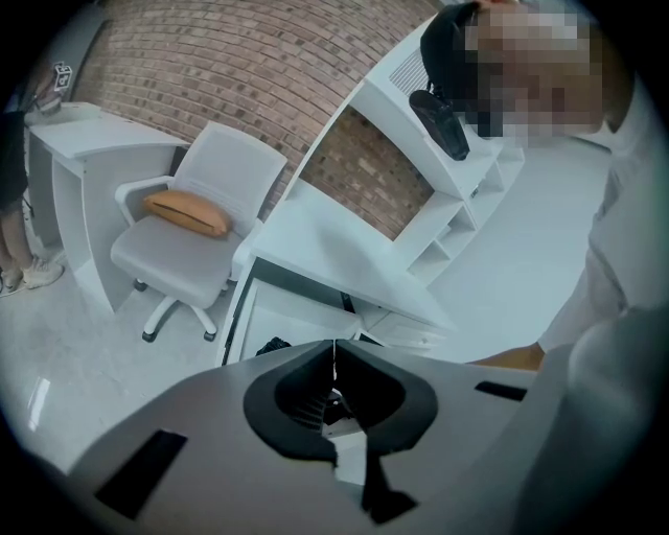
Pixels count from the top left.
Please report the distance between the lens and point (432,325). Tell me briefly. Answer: 53.1 cm from the camera.
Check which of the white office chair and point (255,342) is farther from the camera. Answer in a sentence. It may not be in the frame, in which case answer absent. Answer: The white office chair is farther.
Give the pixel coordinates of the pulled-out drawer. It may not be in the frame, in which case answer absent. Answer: (286,313)
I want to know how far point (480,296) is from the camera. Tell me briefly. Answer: 78.7 cm.
